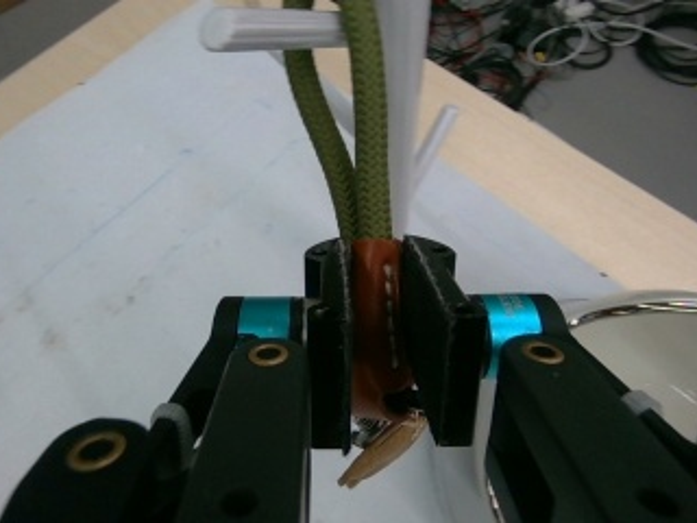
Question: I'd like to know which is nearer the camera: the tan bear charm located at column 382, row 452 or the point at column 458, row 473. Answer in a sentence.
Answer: Depth-wise, of the tan bear charm located at column 382, row 452 and the point at column 458, row 473, the nearer is the tan bear charm located at column 382, row 452.

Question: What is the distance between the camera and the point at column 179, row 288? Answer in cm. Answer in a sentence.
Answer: The point at column 179, row 288 appears at a camera distance of 29.7 cm.

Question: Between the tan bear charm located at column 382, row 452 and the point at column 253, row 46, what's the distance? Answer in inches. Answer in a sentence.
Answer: From the tan bear charm located at column 382, row 452 to the point at column 253, row 46 it is 3.8 in.

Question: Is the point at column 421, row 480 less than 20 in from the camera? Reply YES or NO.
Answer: YES.

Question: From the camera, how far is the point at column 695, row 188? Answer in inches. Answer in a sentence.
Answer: In camera coordinates, the point at column 695, row 188 has a depth of 40.4 in.

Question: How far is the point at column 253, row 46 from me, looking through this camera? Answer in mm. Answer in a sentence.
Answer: The z-distance from the camera to the point at column 253, row 46 is 86 mm.

